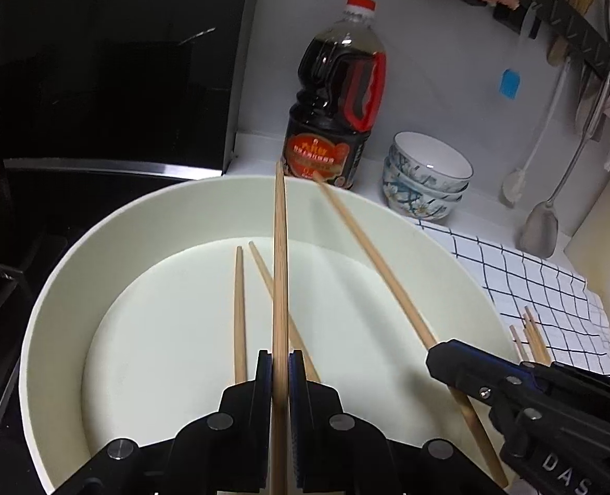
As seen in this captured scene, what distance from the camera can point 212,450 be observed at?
2.46 inches

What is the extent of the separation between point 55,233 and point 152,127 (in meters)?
0.18

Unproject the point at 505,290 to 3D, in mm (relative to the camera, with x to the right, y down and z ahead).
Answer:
(270, 51, 365)

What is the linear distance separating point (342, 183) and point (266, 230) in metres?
0.15

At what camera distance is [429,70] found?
38.3 centimetres

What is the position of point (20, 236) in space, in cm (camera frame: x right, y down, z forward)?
(-22.0, -1.6, 17.5)

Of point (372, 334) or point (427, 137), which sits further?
point (427, 137)

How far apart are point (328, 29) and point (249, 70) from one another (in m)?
0.14

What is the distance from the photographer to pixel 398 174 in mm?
385

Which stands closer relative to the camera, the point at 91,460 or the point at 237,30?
the point at 91,460

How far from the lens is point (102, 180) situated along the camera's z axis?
0.35 m

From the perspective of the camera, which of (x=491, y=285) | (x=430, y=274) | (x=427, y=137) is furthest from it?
(x=427, y=137)

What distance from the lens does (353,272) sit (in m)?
0.28

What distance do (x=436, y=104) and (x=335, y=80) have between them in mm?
195

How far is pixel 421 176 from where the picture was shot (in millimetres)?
364

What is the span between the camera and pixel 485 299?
20.6cm

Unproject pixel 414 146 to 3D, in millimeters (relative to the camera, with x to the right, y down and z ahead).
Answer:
(145, -136, 394)

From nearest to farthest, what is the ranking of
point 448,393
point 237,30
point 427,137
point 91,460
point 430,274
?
point 91,460, point 448,393, point 430,274, point 237,30, point 427,137

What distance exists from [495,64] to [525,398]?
47.7 centimetres

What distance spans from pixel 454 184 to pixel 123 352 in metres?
0.38

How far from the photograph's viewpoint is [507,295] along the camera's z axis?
35.9 centimetres

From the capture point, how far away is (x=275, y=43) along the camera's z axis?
1.201 feet

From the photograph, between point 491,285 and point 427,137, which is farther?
point 427,137
